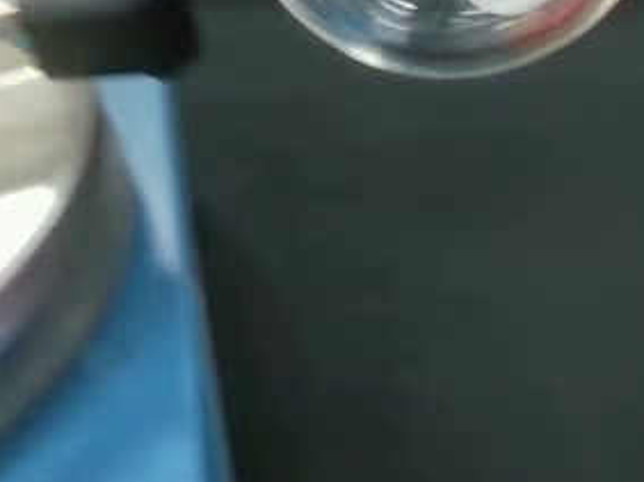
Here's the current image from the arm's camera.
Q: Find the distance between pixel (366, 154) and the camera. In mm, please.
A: Maybe 380 millimetres.
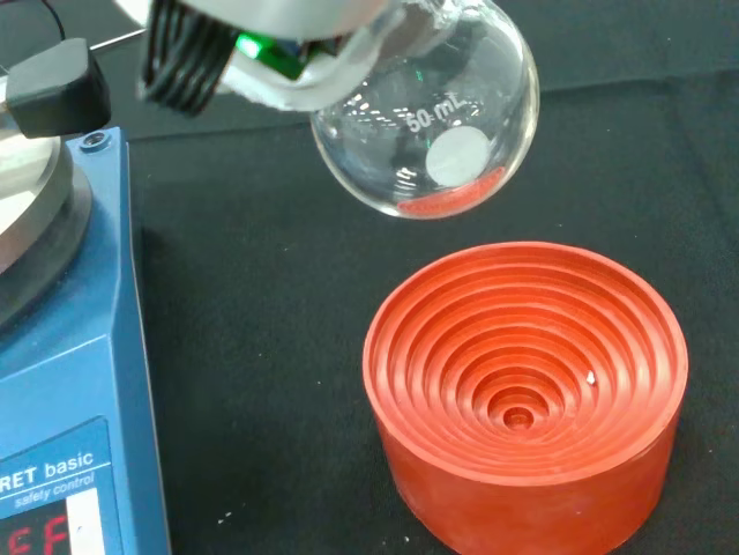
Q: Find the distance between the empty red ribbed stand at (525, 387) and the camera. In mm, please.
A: Maybe 248 millimetres.
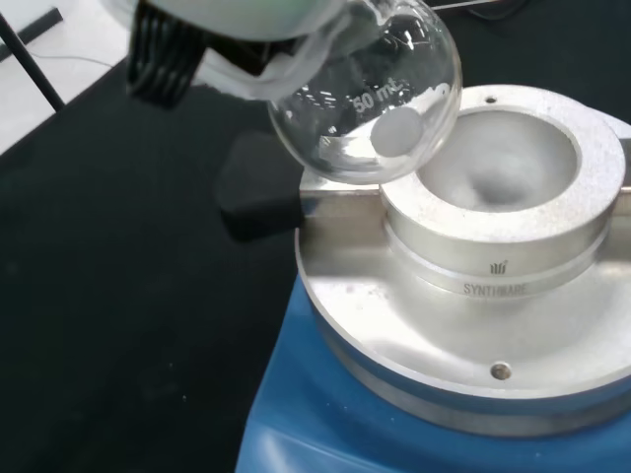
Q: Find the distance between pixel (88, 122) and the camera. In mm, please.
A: Maybe 467 millimetres.
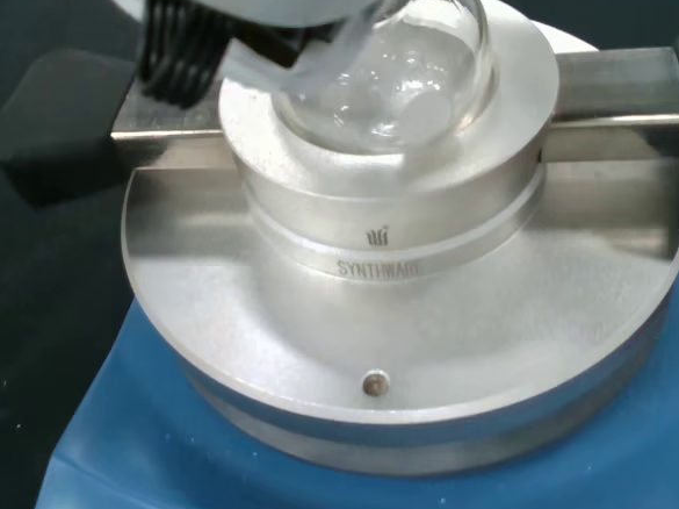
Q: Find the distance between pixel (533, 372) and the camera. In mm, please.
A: Maybe 144 millimetres.
